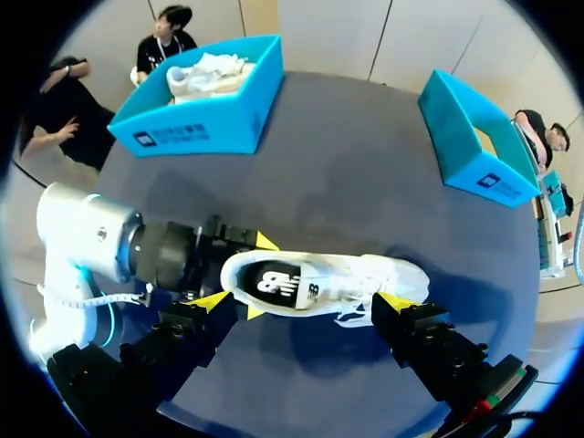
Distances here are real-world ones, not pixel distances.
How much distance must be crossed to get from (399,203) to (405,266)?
132 mm

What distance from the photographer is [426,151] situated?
14.28 inches

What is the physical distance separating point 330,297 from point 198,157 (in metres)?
0.368

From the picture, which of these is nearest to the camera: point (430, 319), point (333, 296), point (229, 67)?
point (430, 319)

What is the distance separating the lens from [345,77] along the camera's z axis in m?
0.432

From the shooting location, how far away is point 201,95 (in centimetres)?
35.8

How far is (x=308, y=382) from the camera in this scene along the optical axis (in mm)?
240

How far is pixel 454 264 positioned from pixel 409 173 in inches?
8.27

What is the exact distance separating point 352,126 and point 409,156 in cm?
14.0

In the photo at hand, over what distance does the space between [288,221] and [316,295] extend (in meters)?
0.148

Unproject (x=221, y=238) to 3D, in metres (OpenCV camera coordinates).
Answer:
(-0.107, 0.018, 0.232)

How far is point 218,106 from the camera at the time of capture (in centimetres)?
22.4

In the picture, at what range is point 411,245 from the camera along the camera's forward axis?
0.304 meters

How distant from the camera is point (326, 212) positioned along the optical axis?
1.040 feet

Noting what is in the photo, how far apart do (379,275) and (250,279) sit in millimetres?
166

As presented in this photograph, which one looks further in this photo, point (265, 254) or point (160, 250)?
point (265, 254)

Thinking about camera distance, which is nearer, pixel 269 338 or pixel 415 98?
pixel 269 338

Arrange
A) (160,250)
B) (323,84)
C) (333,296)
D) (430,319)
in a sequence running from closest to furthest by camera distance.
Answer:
(430,319) → (160,250) → (333,296) → (323,84)

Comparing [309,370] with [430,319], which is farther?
[309,370]

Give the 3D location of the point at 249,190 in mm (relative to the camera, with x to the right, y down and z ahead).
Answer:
(-96, -60, 325)

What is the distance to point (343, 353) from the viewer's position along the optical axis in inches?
10.06

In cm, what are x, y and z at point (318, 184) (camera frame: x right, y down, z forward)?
(2.4, -6.9, 33.0)

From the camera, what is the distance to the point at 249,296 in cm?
20.0
